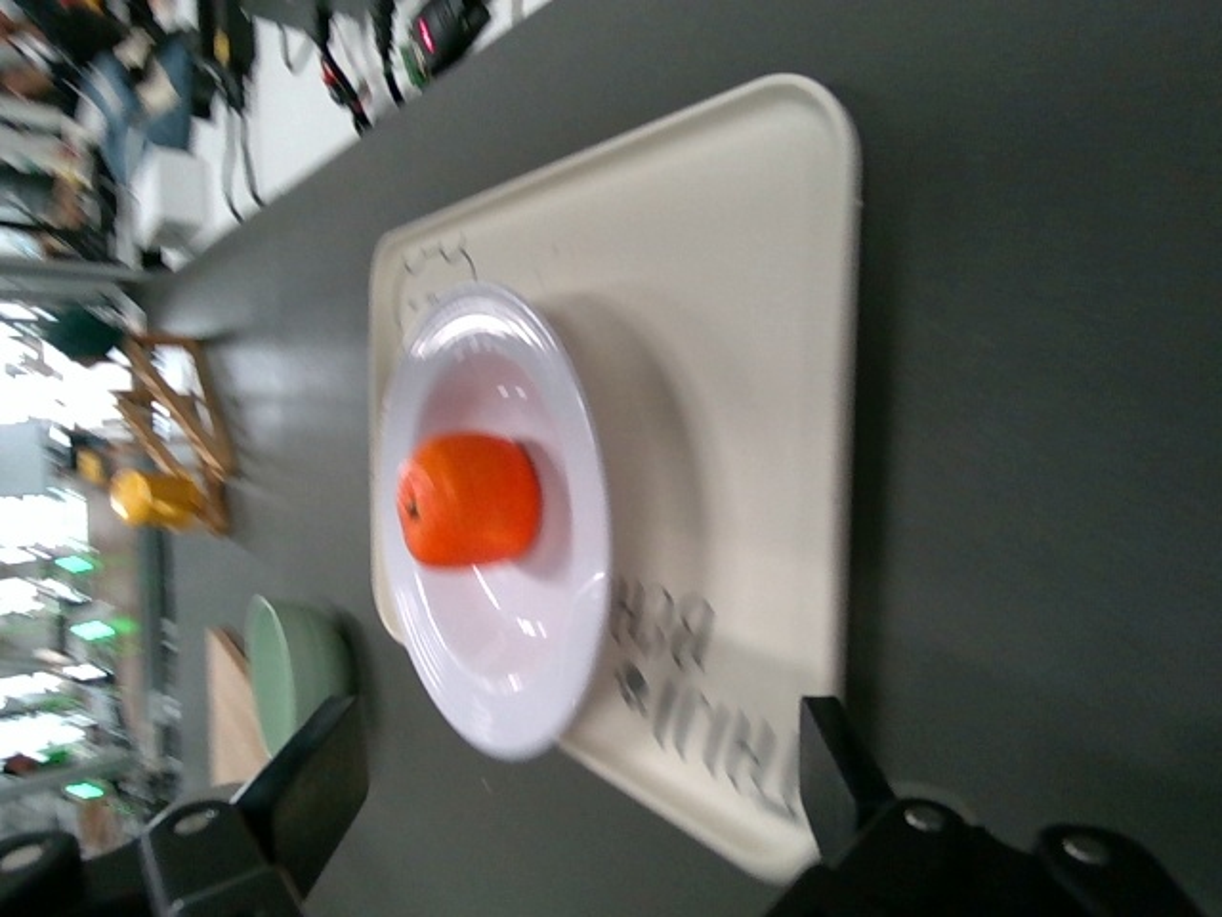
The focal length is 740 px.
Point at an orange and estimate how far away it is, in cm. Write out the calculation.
Location: (468, 486)
Edges: (397, 504), (539, 491)
Apparent span = sqrt((539 - 397)**2 + (504 - 491)**2) = 143 px
Physical span ~ 6.7 cm
Distance from the camera = focal length * physical span / apparent span = 740 * 6.7 / 143 = 34.7 cm
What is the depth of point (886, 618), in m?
0.224
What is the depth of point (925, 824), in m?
0.101
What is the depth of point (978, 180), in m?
0.200
